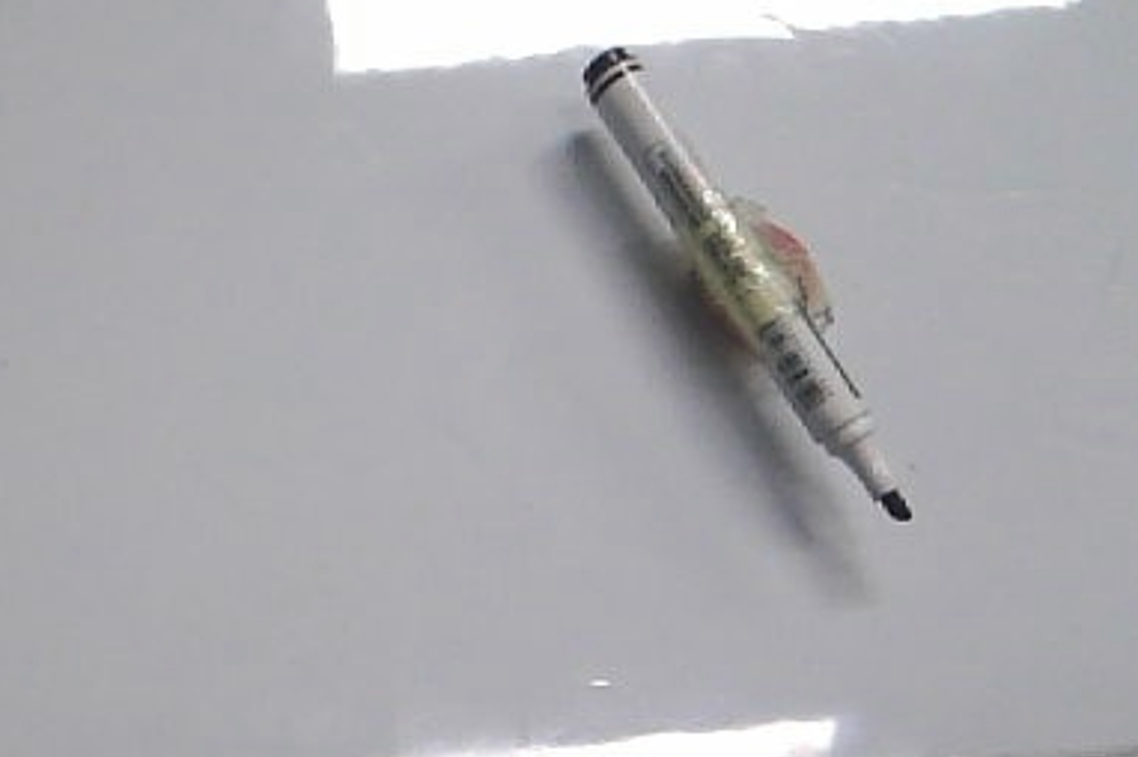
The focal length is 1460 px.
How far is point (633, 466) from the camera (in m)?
0.36
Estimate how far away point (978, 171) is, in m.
0.39
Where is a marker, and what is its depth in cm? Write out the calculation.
Location: (755, 269)
Edges: (609, 52), (898, 486)
Apparent span = sqrt((898 - 609)**2 + (486 - 52)**2) = 521 px
True span ~ 12.9 cm
Distance = focal length * true span / apparent span = 1460 * 12.9 / 521 = 36.1 cm
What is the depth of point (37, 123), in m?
0.37
